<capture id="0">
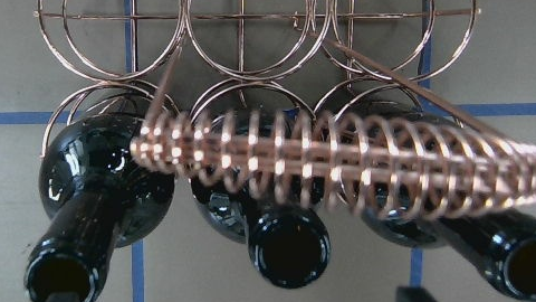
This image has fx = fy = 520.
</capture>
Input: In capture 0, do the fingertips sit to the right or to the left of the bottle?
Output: Right.
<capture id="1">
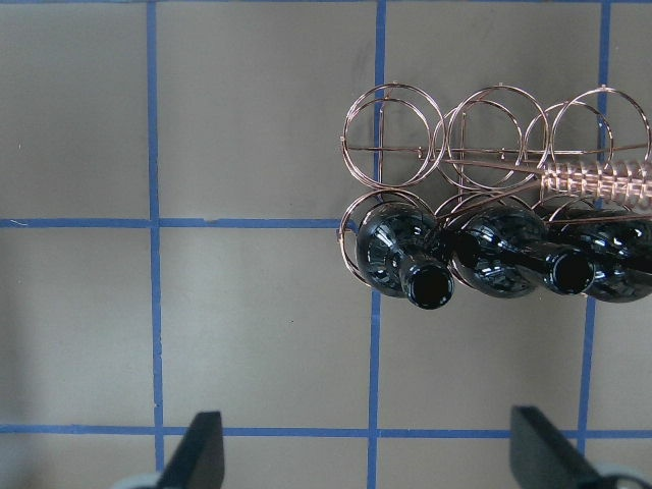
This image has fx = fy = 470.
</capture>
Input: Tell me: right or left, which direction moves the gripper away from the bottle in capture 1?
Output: Left.
